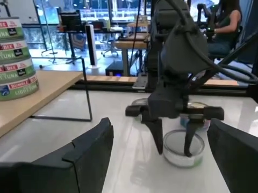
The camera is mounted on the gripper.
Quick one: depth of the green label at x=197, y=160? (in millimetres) 338
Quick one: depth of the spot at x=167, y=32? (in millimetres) 317
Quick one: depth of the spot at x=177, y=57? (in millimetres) 242
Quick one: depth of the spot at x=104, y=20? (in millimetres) 3894
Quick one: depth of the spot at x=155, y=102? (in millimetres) 273
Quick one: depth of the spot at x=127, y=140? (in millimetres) 424
